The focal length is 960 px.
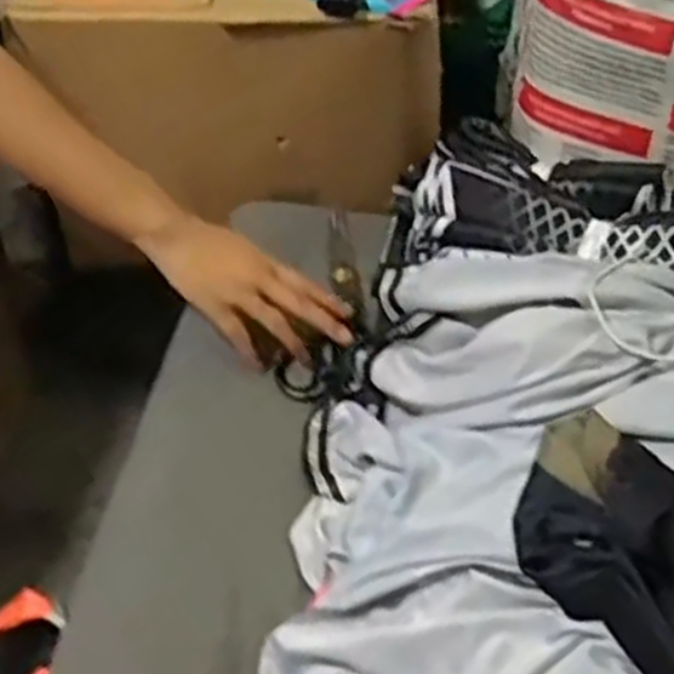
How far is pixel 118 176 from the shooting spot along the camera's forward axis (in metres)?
0.720

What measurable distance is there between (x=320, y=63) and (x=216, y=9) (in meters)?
0.103

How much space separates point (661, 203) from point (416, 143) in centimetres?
25.3

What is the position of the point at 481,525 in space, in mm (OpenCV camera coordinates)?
(87, 108, 582)

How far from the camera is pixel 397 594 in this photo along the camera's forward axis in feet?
1.921

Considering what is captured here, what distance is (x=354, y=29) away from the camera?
2.657 ft

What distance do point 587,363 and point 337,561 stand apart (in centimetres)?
20.9

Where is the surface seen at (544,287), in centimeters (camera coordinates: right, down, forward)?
(14.4, -3.5, 65.1)

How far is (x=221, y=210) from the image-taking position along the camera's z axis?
3.232ft

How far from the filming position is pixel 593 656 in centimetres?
52.2

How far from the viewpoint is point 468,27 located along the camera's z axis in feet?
3.756

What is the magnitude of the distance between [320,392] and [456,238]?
0.165m

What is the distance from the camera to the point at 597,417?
608 millimetres

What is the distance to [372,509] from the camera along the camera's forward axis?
2.173 ft

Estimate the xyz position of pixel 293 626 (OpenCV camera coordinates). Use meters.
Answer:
(-0.023, 0.165, 0.597)

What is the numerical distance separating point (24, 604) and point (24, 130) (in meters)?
0.564

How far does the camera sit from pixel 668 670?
51.2 cm
